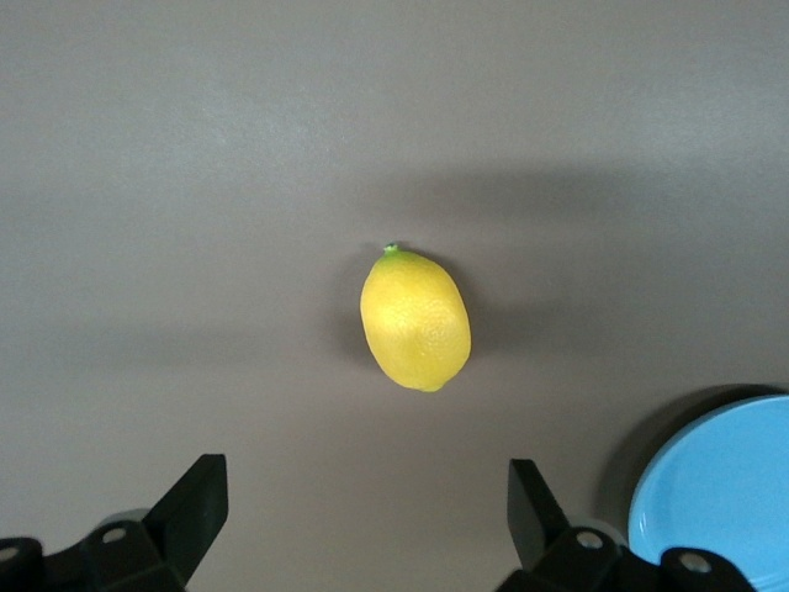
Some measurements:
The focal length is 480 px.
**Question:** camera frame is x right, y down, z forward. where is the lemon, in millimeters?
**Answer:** (9, 11, 272)

